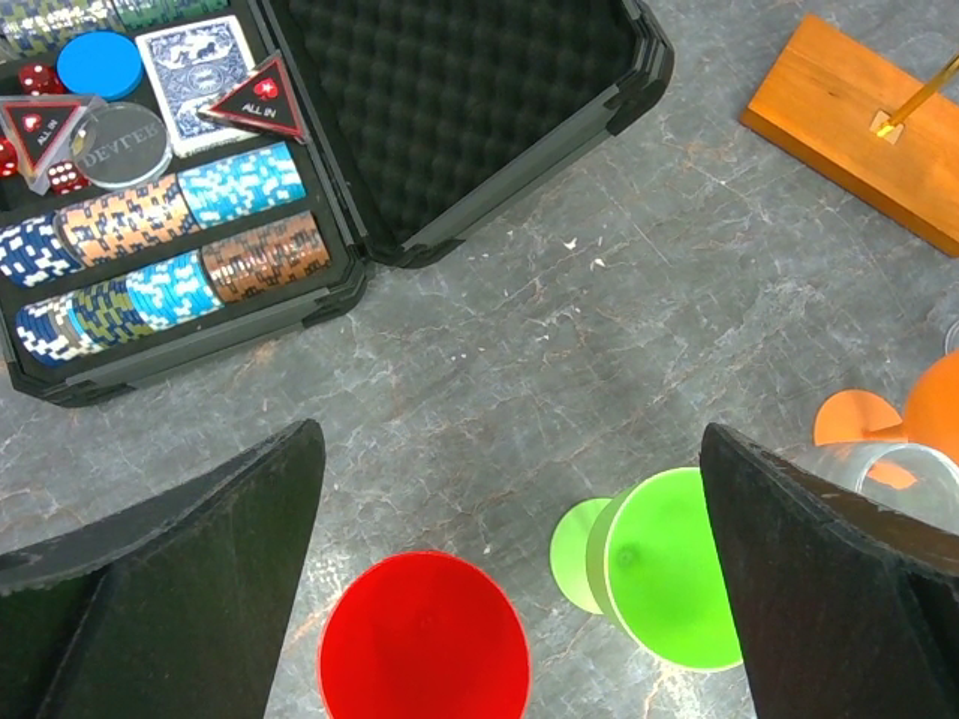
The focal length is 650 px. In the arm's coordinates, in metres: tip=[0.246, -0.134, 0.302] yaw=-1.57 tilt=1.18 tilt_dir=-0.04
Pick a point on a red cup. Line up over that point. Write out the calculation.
Red cup: at (421, 644)
Where the gripper would land: (469, 517)
Error right in the picture ≈ -0.024 m
Error up in the picture ≈ -0.061 m
Picture right, in the arm's axes = (cos(yaw), sin(yaw)) = (cos(-1.57), sin(-1.57)) = (0.001, -1.000)
Picture up, in the arm's axes = (-sin(yaw), cos(yaw)) = (1.000, 0.001)
Move = error right × picture right + error up × picture up = -0.024 × (0.001, -1.000) + (-0.061) × (1.000, 0.001) = (-0.061, 0.024) m
Goal = tip + move = (0.246, -0.134) + (-0.061, 0.024) = (0.185, -0.110) m
Distance to move = √((-0.061)² + 0.024²) = 0.066 m
Lined up already (within 0.02 m)? 0.066 ≥ 0.02, so no
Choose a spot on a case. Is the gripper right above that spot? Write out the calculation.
Case: at (462, 93)
Where the gripper would land: (469, 517)
Error right in the picture ≈ -0.013 m
Error up in the picture ≈ 0.244 m
Picture right, in the arm's axes = (cos(yaw), sin(yaw)) = (cos(-1.57), sin(-1.57)) = (0.001, -1.000)
Picture up, in the arm's axes = (-sin(yaw), cos(yaw)) = (1.000, 0.001)
Move = error right × picture right + error up × picture up = -0.013 × (0.001, -1.000) + 0.244 × (1.000, 0.001) = (0.244, 0.013) m
Goal = tip + move = (0.246, -0.134) + (0.244, 0.013) = (0.490, -0.121) m
Distance to move = √(0.244² + 0.013²) = 0.244 m
Lined up (within 0.02 m)? 0.244 ≥ 0.02, so no
